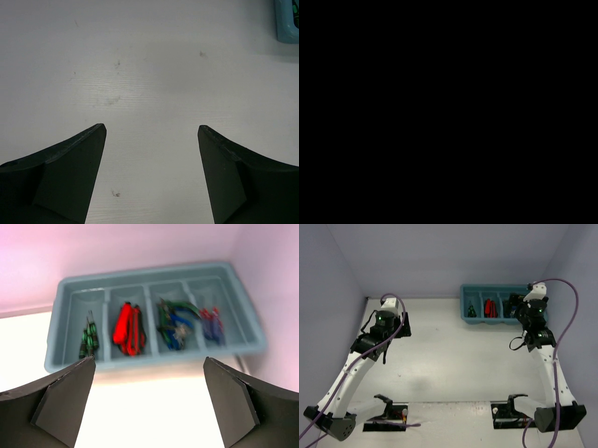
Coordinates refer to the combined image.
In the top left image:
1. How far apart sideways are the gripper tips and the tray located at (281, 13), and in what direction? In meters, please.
right by 0.256
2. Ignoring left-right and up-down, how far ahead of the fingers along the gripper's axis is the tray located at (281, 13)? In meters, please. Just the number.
0.320
